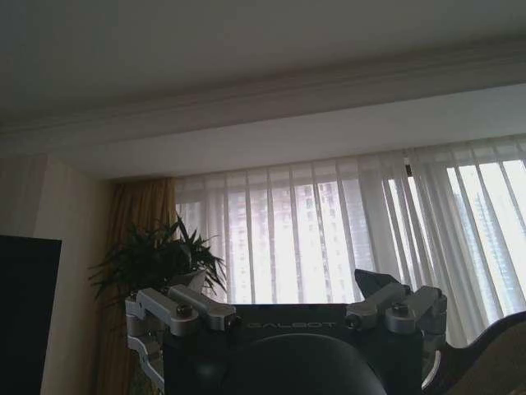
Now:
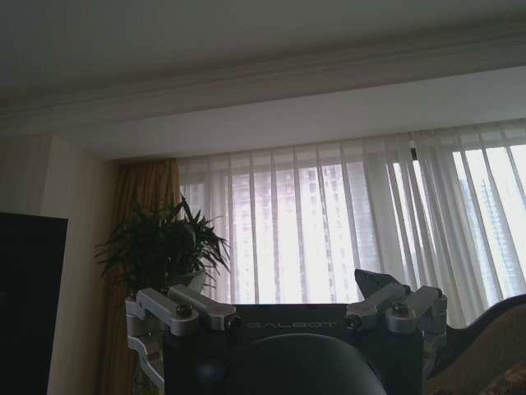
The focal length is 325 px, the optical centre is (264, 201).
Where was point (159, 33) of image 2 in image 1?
[155, 55]
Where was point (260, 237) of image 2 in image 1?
[256, 255]
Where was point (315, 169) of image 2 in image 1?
[311, 185]
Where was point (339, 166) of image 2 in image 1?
[334, 183]
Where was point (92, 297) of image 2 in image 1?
[86, 319]
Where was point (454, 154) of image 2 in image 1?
[448, 170]
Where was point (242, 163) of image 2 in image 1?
[238, 181]
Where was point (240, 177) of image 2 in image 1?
[236, 194]
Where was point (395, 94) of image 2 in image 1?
[388, 111]
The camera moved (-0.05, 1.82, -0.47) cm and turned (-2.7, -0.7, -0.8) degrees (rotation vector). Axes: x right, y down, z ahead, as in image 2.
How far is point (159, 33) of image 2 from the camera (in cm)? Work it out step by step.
In image 1: (155, 55)
Lens distortion: small
Corrected for the turn = (155, 55) rotated by (2.7, 0.7, 0.8) degrees = (159, 35)
Parallax in y = 35 − 33 = 2 px, too small to triangulate
Estimated depth ≈ 166.4 cm
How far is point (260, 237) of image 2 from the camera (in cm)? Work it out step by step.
In image 1: (256, 255)
Lens distortion: small
Corrected for the turn = (256, 255) rotated by (2.7, 0.7, 0.8) degrees = (259, 239)
Parallax in y = 239 − 237 = 2 px, too small to triangulate
Estimated depth ≈ 258.9 cm
